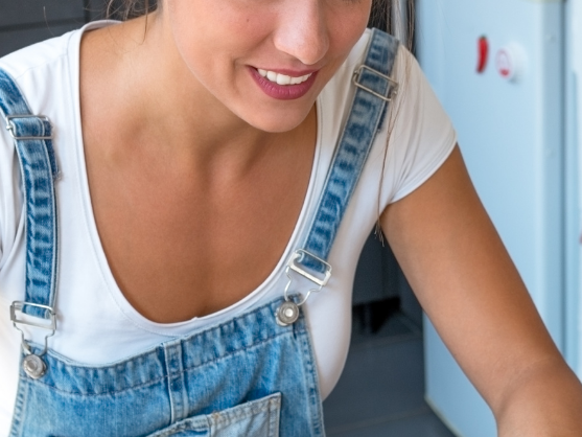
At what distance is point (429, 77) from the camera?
9.76 feet

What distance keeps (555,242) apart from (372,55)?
4.28 feet

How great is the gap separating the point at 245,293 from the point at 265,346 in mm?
46

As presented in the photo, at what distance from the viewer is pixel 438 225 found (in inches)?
54.1

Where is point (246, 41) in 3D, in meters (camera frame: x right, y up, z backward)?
(-0.03, 0.12, -1.15)

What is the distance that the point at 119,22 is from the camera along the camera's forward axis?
53.9 inches

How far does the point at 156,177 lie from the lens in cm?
131

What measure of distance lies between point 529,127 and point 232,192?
130 centimetres

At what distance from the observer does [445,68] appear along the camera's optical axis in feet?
9.31

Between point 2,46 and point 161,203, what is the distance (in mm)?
1696

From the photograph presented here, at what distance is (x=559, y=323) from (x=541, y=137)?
0.36 metres

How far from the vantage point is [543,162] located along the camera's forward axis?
254cm

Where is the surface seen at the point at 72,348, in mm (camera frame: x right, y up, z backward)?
(-165, -100, -1282)

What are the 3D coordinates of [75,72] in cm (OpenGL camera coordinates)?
(-16, 11, -128)

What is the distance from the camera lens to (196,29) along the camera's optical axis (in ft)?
3.83

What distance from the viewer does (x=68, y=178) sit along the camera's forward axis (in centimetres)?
126

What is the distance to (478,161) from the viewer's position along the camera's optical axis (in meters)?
2.78

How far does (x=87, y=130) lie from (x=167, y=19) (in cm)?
11
